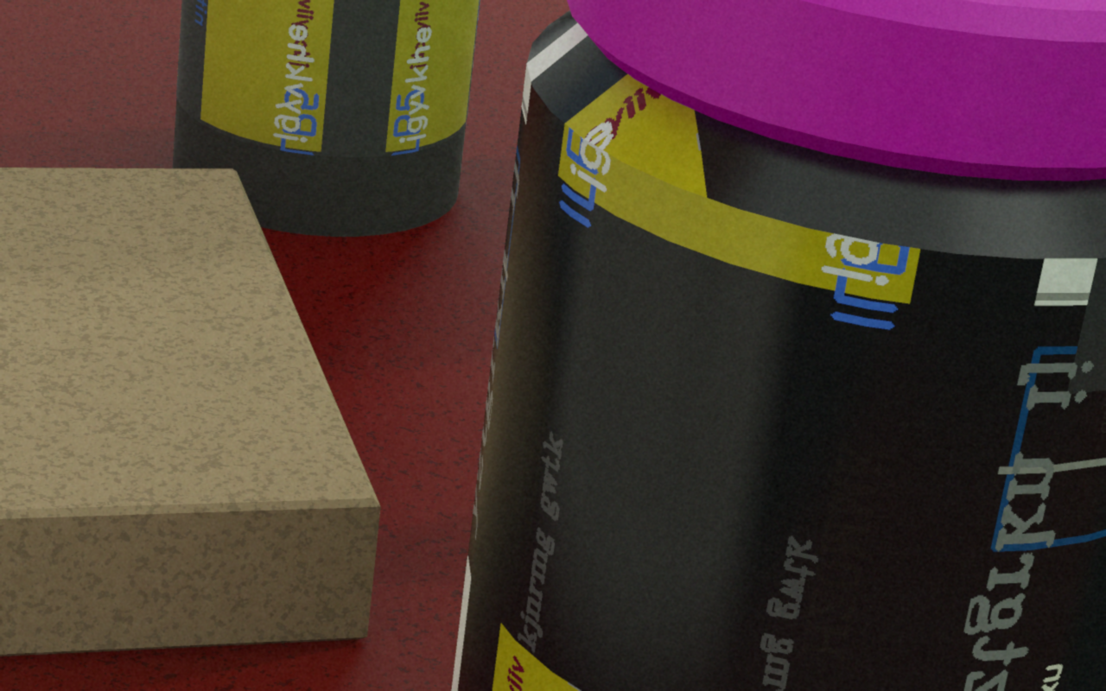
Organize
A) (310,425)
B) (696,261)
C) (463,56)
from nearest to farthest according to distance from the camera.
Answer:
(696,261) → (310,425) → (463,56)

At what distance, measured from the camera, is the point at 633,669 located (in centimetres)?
24.0

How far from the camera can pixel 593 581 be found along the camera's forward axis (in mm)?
241

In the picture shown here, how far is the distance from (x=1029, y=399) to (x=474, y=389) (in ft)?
0.636

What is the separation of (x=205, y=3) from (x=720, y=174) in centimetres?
24.3

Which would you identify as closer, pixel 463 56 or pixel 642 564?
pixel 642 564

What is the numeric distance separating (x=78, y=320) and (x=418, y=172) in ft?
0.346

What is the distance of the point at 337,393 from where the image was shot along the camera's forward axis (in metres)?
0.403

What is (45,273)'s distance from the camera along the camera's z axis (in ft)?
1.246

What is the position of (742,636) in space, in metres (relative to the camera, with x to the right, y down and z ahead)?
(0.017, 0.026, 0.234)

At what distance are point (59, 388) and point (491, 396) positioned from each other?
10.9cm

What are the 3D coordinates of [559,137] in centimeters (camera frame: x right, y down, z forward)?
(0.1, -1.9, 23.4)

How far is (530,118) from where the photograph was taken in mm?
241

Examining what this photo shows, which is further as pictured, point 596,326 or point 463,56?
point 463,56

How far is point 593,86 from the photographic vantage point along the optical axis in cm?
23.3

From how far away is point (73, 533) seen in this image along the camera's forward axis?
0.321 meters

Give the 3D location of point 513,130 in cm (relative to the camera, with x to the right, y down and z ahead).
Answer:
(-0.8, -4.2, 51.4)

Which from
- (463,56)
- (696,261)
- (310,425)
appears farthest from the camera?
(463,56)

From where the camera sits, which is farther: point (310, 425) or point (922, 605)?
point (310, 425)

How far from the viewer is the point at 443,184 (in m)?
0.468

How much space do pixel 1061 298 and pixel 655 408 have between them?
37 millimetres

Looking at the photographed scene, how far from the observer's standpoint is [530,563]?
0.248 m

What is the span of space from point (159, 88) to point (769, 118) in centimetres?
31.1
